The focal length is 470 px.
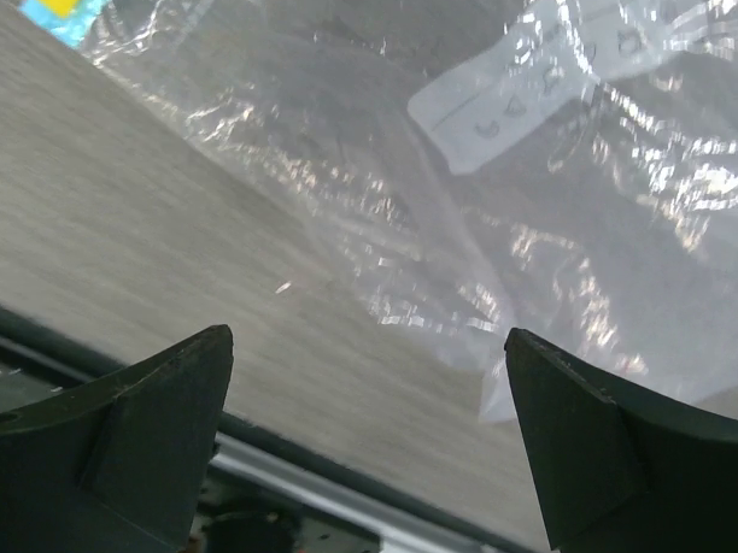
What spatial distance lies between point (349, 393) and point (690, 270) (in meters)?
0.195

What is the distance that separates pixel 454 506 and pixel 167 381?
0.312 meters

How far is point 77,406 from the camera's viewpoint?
3.18 inches

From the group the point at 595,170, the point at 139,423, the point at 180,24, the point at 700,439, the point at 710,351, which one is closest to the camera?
the point at 700,439

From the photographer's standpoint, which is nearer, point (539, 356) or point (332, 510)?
point (539, 356)

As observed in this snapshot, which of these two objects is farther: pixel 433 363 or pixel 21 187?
pixel 433 363

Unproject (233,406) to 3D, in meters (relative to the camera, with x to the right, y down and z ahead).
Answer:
(-0.082, 0.079, 0.286)

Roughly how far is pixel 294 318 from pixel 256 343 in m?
0.028

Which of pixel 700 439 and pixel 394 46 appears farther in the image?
pixel 394 46

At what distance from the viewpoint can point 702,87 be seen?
0.610 feet

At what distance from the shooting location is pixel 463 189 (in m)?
0.209

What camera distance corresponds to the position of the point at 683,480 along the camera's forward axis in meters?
0.063

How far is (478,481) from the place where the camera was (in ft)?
1.100

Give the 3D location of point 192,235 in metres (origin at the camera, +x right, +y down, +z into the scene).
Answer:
(-0.082, -0.019, 0.220)

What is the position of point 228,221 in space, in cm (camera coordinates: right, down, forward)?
(-6.4, -2.5, 21.6)

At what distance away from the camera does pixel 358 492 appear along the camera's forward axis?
0.344 m

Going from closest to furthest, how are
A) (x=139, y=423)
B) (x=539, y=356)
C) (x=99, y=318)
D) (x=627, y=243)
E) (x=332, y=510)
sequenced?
(x=139, y=423), (x=539, y=356), (x=627, y=243), (x=99, y=318), (x=332, y=510)

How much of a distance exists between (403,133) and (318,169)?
0.127 ft

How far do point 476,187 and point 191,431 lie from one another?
0.151 metres

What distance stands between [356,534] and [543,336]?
0.218 metres

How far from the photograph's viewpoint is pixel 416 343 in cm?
26.0

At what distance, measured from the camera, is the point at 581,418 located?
9.3cm

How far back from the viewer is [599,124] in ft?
0.635
